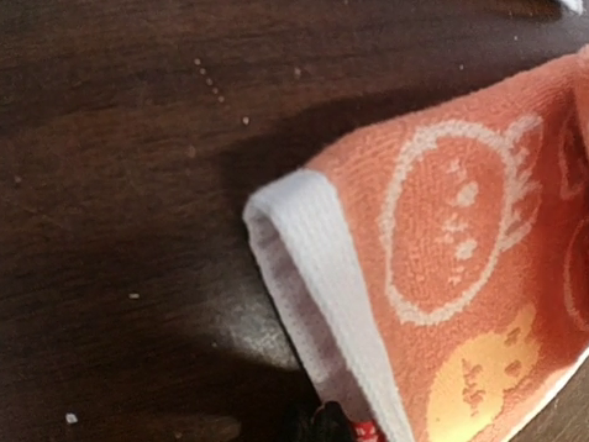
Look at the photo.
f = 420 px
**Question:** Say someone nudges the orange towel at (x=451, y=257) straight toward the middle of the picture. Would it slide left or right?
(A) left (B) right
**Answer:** (A)

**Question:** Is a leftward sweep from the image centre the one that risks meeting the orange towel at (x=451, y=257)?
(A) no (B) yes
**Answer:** (A)

